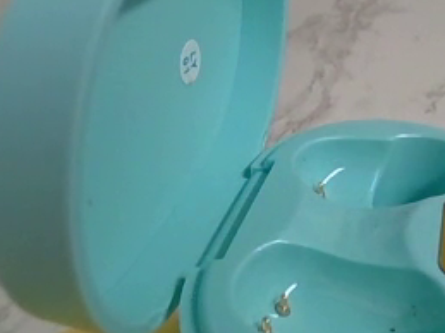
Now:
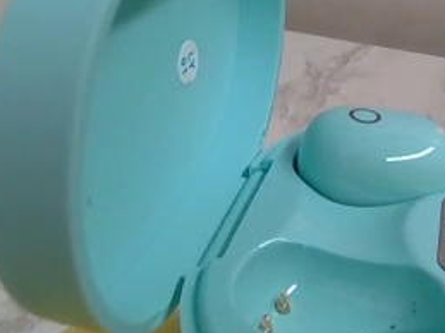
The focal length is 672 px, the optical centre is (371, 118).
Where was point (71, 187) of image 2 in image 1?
on the gripper
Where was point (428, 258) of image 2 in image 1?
moved
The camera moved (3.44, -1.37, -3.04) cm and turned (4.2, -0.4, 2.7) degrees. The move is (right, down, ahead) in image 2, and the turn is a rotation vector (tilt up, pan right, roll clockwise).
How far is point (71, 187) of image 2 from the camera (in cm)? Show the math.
Match in image 1: it moves with the camera, so can't triangulate
Depth by eye ≈ 4.5 cm
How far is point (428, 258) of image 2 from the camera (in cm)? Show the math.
Match in image 1: it moved, so can't triangulate
Depth by eye ≈ 7.2 cm
